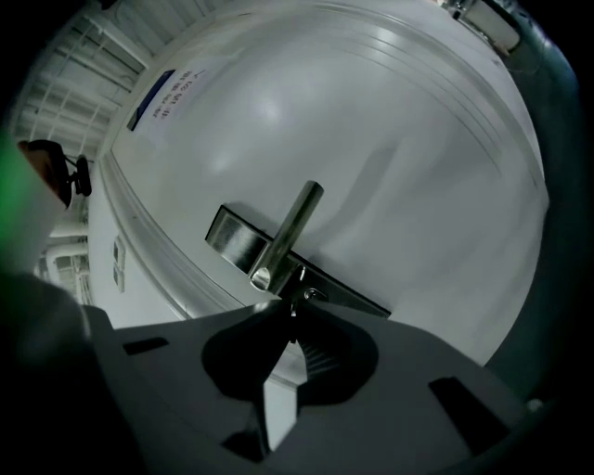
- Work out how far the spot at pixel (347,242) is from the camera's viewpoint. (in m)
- 0.193 m
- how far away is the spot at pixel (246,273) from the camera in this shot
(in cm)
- 20.7 cm
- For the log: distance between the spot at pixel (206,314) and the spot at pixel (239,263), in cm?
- 13.7 cm
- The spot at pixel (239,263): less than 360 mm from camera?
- yes
